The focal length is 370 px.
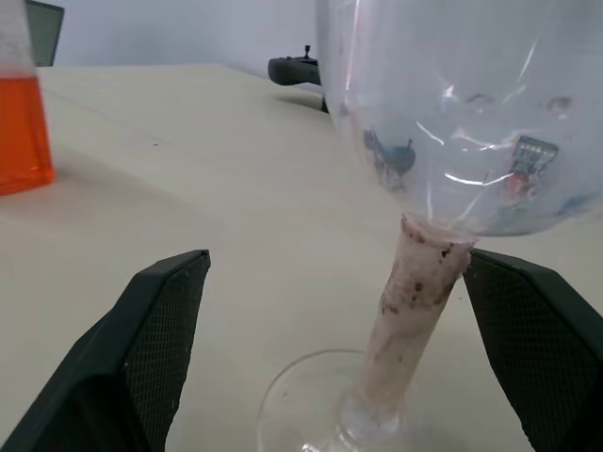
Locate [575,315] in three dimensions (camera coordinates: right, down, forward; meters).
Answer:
(0.048, 0.016, 0.063)

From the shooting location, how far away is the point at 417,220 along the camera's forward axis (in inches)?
2.70

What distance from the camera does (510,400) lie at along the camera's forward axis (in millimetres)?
75

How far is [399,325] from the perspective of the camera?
0.289 ft

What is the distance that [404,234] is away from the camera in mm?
81

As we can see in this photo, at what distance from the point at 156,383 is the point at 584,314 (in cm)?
7.6

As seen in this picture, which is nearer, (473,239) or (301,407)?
(473,239)

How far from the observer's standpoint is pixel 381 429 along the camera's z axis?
111 millimetres

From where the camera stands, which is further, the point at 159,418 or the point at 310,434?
the point at 310,434

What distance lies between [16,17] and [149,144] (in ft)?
0.413

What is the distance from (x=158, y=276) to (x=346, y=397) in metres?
0.080

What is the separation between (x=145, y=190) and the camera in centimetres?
23.7

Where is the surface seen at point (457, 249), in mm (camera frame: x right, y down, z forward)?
(34, 5, 78)

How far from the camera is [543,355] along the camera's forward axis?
0.218 feet

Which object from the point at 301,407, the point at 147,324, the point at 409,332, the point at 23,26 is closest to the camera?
the point at 147,324

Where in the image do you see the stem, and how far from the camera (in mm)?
[415, 301], 84 mm

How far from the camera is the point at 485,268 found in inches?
3.24

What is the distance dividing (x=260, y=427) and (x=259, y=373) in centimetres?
2.0
